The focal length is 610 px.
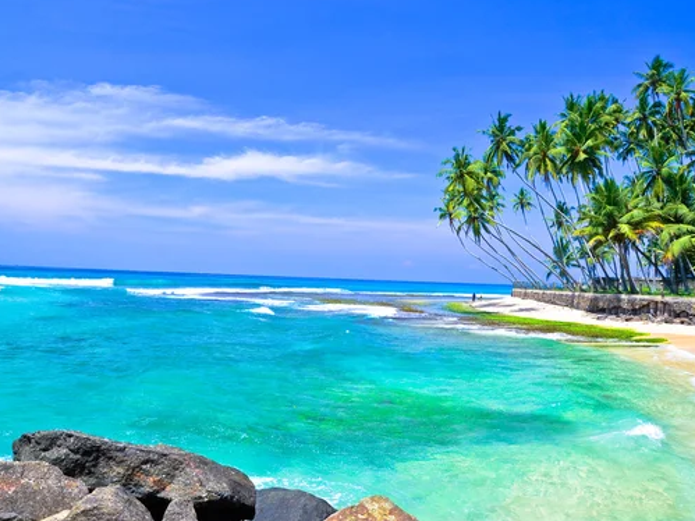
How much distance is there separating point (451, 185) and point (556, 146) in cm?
968

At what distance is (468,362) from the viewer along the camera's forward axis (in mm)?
19468

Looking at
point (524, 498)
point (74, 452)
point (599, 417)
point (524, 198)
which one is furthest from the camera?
point (524, 198)

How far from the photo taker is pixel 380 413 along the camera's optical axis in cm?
1242

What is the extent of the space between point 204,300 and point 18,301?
1601cm

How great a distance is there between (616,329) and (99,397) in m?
24.6

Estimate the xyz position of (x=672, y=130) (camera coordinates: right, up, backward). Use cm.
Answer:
(2420, 971, -4545)

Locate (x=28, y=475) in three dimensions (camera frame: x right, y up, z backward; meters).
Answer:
(-2.51, -1.69, -4.81)

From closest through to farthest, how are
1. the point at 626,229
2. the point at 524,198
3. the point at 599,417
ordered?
the point at 599,417 < the point at 626,229 < the point at 524,198

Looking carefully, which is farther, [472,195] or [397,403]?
[472,195]

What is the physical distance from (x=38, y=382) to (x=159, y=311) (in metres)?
24.7

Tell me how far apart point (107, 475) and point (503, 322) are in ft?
103

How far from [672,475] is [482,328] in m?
23.4

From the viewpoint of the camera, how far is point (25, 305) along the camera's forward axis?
38470 mm

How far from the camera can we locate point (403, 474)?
865 cm

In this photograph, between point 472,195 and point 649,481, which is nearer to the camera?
point 649,481

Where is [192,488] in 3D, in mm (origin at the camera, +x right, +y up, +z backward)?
(-1364, -2009, -5397)

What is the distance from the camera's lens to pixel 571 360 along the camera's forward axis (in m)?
20.6

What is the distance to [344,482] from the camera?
27.2 ft

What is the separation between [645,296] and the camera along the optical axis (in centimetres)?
3557

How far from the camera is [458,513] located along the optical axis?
727 centimetres

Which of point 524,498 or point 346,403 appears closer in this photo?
point 524,498

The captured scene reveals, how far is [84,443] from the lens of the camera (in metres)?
5.51
